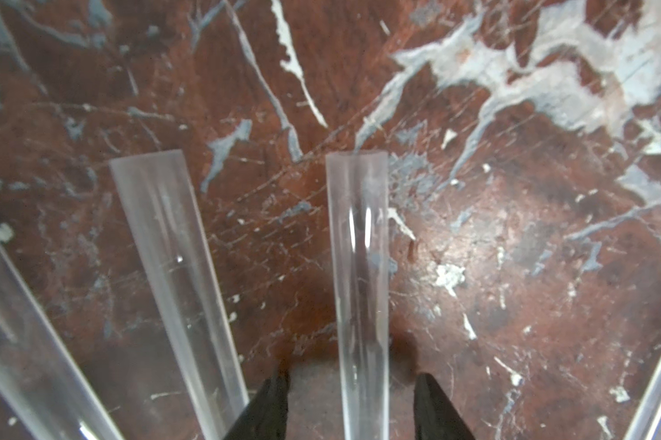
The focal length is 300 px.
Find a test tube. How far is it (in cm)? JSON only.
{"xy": [357, 171], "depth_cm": 8.1}
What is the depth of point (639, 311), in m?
0.098
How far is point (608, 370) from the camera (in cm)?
10.4
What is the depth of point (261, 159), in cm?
7.9
